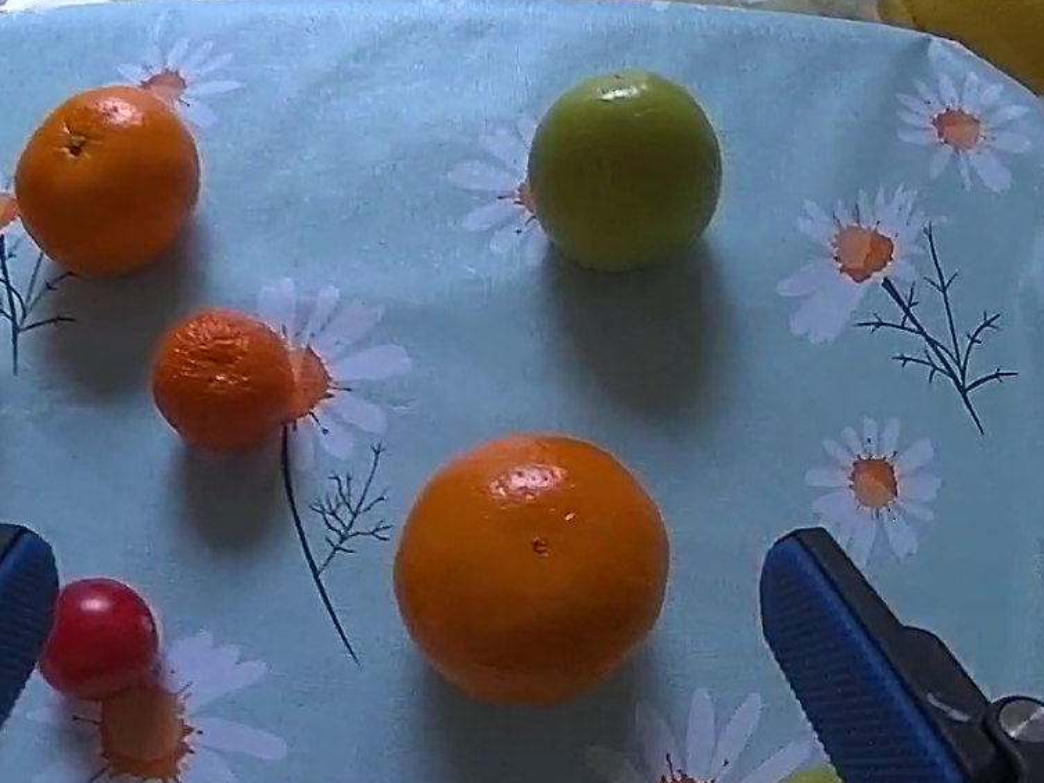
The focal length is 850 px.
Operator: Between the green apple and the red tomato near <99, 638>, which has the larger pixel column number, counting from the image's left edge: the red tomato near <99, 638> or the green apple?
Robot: the green apple
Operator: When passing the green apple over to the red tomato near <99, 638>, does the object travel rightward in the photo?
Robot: no
